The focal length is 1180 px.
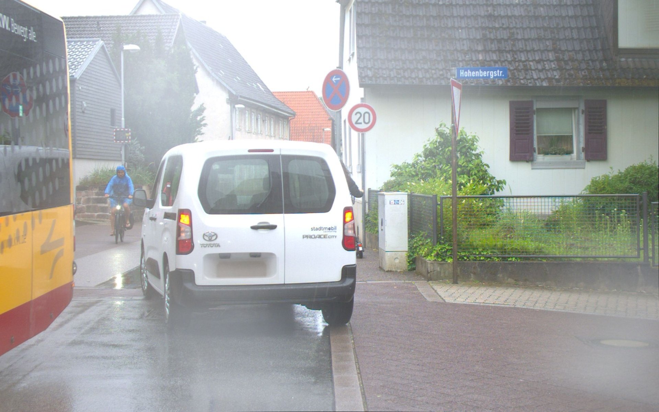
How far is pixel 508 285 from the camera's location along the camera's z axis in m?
15.0

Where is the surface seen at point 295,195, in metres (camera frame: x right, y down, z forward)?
(-0.29, -0.06, 10.59)

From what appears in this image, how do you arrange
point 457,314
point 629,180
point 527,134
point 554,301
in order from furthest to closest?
point 527,134 > point 629,180 > point 554,301 > point 457,314

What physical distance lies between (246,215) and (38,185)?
2539 mm

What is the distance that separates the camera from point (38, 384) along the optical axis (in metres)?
8.35

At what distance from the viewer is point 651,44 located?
82.2ft

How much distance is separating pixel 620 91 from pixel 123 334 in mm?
16272

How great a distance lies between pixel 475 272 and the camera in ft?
49.7

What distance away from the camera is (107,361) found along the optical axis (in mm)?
10299

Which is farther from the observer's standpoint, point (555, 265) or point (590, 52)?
point (590, 52)

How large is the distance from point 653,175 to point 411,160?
5.11 meters

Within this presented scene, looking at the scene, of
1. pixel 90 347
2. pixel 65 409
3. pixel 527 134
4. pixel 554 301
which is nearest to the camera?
pixel 65 409

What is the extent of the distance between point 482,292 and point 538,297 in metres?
0.68

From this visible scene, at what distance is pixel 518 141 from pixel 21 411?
722 inches

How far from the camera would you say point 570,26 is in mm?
25566

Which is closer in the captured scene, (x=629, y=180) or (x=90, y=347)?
(x=90, y=347)

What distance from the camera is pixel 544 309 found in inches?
523

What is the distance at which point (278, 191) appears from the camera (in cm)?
1063

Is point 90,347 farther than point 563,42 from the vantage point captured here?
No

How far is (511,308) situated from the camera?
1322 cm

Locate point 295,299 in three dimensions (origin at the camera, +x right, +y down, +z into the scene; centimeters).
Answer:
(-29, 87, 1058)

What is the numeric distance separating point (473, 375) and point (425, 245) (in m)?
7.61

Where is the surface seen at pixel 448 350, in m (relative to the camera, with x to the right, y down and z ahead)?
(1.06, 1.28, 10.26)
